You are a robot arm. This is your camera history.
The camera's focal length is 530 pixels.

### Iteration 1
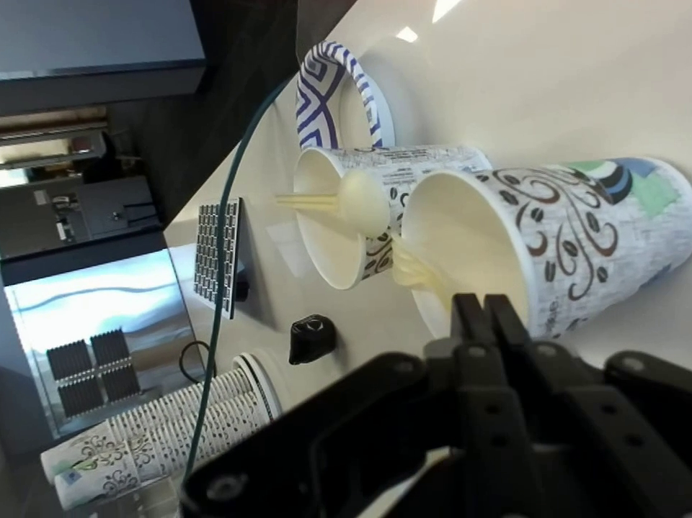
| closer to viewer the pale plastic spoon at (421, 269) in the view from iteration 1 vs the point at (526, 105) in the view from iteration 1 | pale plastic spoon at (421, 269) in the view from iteration 1 |

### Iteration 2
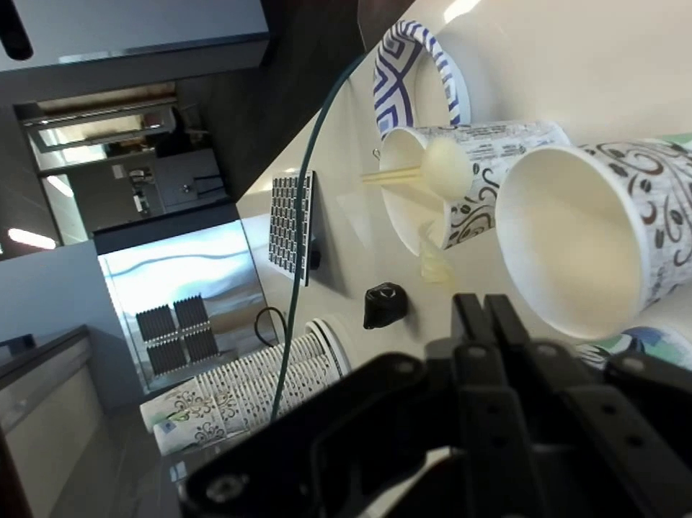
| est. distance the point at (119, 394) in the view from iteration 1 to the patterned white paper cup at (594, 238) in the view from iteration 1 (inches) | 71.3 |
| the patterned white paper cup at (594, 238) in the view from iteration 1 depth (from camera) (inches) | 7.2 |

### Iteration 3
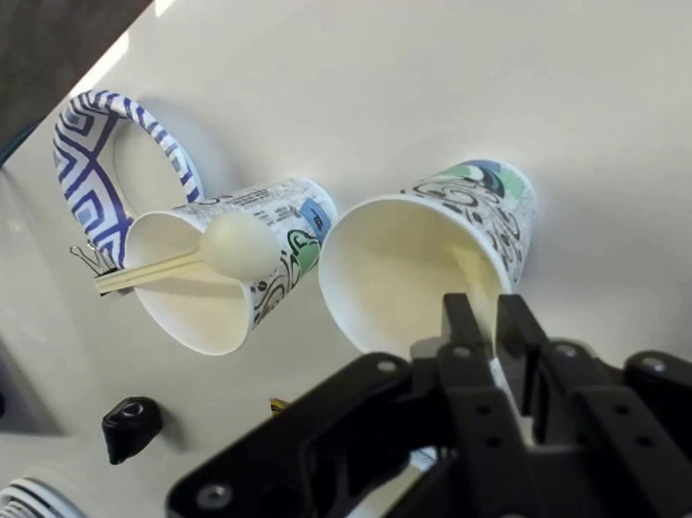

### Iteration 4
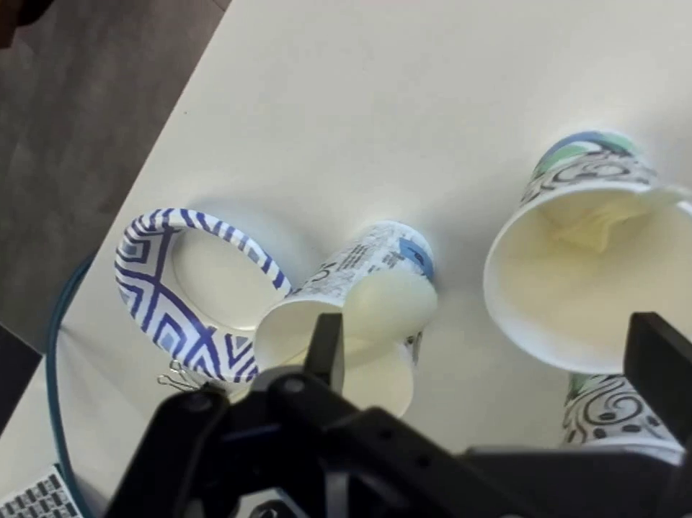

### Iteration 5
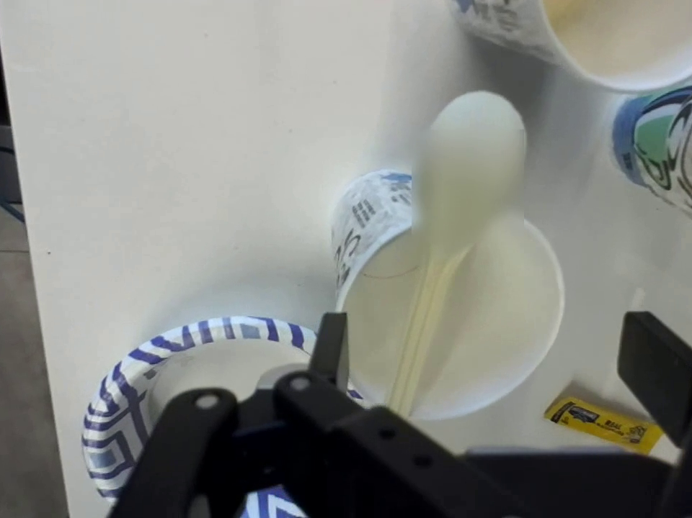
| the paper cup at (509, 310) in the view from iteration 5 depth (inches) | 7.9 |
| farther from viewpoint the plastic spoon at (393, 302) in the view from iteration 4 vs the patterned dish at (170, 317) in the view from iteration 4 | patterned dish |

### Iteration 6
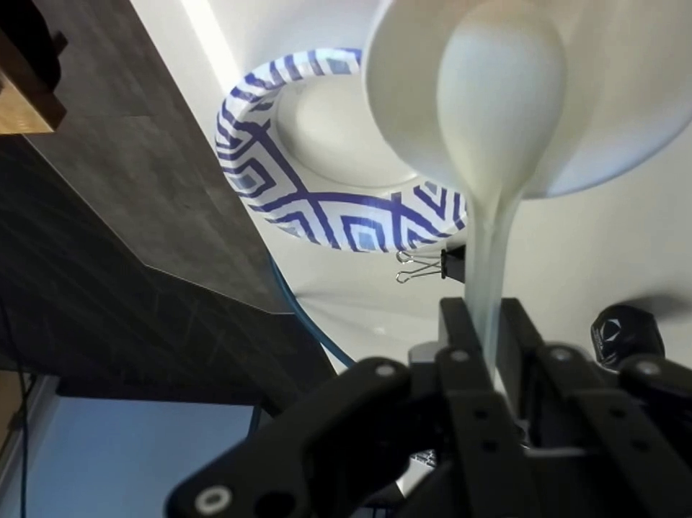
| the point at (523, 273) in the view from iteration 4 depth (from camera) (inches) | 8.9 |
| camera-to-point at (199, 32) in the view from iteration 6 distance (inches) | 10.8 |
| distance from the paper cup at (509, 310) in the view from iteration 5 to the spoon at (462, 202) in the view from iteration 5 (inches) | 2.2 |
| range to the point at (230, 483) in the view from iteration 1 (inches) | 3.4 |
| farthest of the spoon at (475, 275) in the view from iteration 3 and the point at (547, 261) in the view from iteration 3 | point at (547, 261) in the view from iteration 3 |
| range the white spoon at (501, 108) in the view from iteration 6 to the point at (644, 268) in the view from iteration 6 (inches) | 13.4 |
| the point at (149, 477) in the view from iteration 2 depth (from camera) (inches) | 73.9 |
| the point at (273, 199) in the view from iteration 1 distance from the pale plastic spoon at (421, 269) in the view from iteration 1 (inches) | 22.1 |
